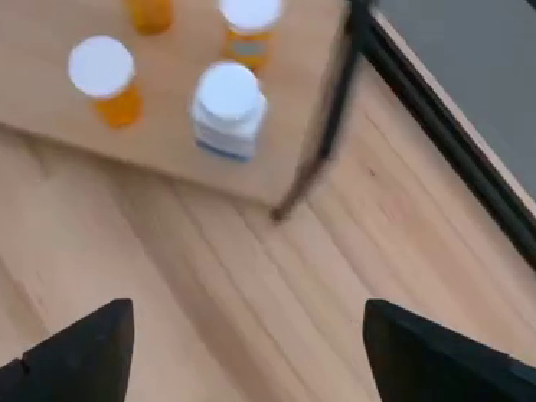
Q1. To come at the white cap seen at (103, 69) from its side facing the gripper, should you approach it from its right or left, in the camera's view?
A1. right

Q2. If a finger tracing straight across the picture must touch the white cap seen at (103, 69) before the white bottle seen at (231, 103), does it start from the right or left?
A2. left

